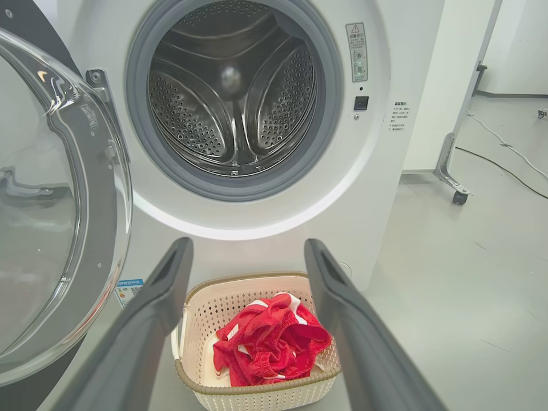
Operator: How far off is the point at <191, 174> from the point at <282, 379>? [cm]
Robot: About 35.7 cm.
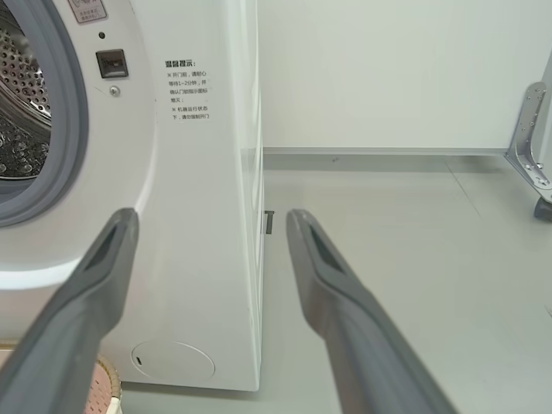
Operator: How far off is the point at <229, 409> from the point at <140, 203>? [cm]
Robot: About 33.9 cm.
